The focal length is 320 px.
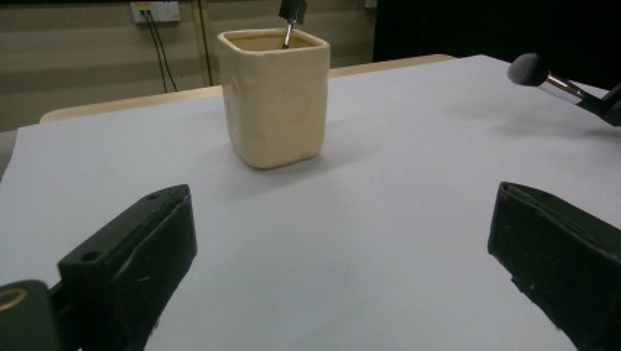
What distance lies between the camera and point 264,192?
10.90 inches

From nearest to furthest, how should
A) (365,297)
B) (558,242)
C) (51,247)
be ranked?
(558,242) → (365,297) → (51,247)

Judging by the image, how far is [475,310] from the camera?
0.19 meters

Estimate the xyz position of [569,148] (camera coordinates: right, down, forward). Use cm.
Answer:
(29.5, -3.1, 36.0)

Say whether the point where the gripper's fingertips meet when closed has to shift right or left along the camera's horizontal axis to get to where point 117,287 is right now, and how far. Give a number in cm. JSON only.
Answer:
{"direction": "left", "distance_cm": 4.5}

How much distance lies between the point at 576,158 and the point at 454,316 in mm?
276

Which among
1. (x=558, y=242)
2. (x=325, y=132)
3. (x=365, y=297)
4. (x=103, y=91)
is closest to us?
(x=558, y=242)

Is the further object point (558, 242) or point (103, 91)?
point (103, 91)

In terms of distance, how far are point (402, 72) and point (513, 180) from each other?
32.8 centimetres

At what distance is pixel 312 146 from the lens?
1.015ft

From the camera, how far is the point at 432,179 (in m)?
0.30

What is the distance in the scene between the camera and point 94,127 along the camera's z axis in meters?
0.36

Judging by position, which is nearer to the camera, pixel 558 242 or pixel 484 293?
pixel 558 242

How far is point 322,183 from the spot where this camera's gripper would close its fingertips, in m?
0.18

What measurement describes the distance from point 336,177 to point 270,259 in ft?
0.36

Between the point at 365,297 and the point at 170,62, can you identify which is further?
the point at 170,62

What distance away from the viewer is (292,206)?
0.862ft

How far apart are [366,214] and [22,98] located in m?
1.45

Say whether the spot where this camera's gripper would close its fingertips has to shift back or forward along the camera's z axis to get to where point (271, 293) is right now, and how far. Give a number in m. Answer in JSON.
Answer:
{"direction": "forward", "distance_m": 0.083}

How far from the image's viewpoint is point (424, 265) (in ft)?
0.71

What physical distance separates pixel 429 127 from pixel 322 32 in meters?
1.50

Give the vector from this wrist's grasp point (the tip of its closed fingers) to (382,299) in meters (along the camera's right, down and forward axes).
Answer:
(0.035, 0.069, 0.082)

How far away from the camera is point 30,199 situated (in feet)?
0.85

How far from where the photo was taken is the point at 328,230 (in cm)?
24.1

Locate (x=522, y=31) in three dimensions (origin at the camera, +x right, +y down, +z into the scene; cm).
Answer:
(70.3, -48.2, 105.0)

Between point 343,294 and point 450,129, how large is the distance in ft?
0.91

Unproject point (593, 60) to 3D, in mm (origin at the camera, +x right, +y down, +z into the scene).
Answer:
(798, -325, 891)
